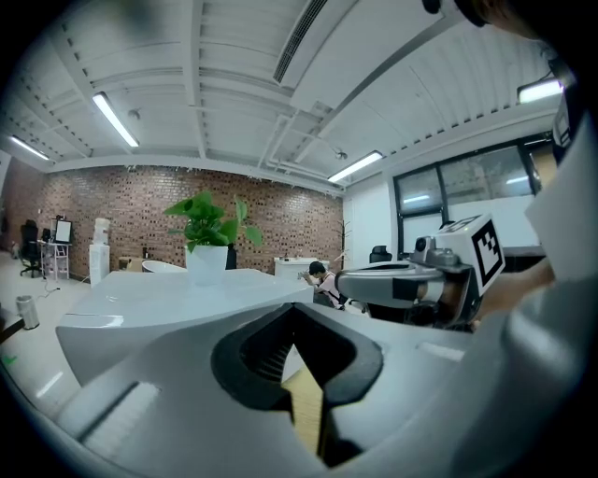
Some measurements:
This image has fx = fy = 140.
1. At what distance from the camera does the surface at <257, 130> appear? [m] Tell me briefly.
The camera sees the surface at <257, 130> at a depth of 1.97 metres.
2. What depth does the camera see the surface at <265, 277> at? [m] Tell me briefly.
Relative to the camera, the surface at <265, 277> sits at a depth of 0.41 metres.
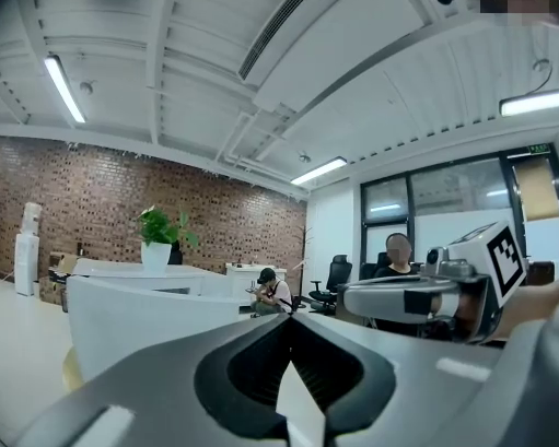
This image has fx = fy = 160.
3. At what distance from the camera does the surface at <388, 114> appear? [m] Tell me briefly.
The camera sees the surface at <388, 114> at a depth of 1.73 metres.
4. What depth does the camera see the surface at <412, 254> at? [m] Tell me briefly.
Relative to the camera, the surface at <412, 254> sits at a depth of 2.18 metres.
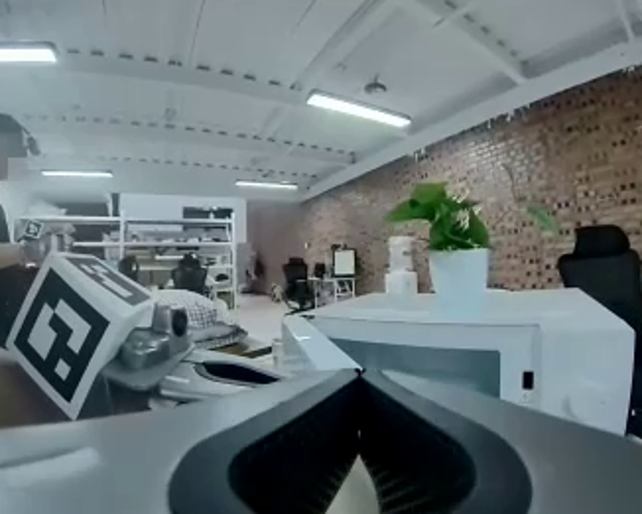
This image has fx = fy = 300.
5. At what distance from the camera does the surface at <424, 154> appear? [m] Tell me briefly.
The camera sees the surface at <424, 154> at a depth of 3.52 metres.
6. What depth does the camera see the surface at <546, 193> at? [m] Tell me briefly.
Relative to the camera, the surface at <546, 193> sits at a depth of 2.20 metres.
